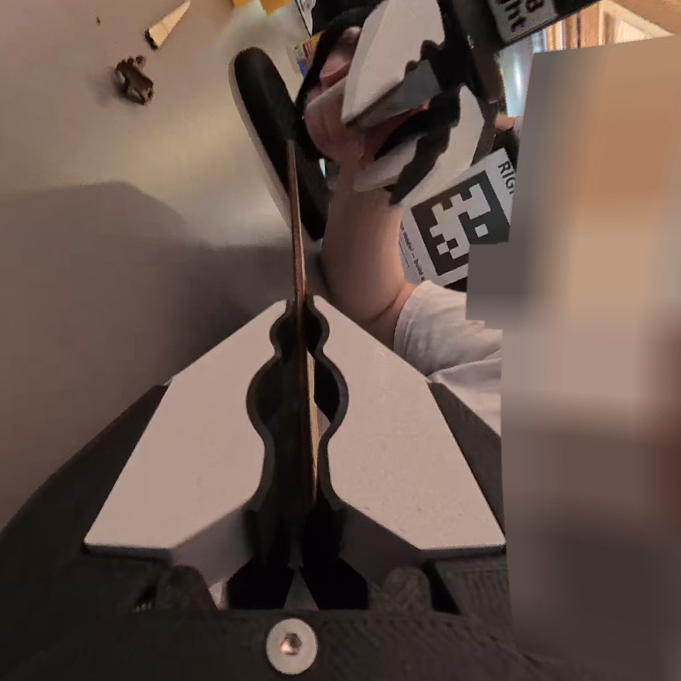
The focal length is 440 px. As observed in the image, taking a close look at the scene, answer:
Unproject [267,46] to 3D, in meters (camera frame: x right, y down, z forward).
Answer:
(-0.090, -0.356, 0.527)

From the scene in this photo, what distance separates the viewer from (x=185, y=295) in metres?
0.200

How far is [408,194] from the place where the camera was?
0.172 meters

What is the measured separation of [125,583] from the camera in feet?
0.191

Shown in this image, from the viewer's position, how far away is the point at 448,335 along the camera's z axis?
0.441 metres

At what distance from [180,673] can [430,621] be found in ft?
0.095

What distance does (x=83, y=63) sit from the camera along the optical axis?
17.5 centimetres

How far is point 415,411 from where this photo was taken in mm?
90

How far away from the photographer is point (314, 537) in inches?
4.13

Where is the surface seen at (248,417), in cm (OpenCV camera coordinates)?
(-1.8, 1.5, 8.6)

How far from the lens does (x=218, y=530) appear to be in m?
0.066

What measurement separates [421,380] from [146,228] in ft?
0.481

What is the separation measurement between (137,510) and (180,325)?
0.434ft

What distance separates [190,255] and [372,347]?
14.1cm

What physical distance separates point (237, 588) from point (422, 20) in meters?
0.235

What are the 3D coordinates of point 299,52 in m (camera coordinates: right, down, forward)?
(-0.080, -0.553, 0.841)

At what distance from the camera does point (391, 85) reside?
6.34 inches
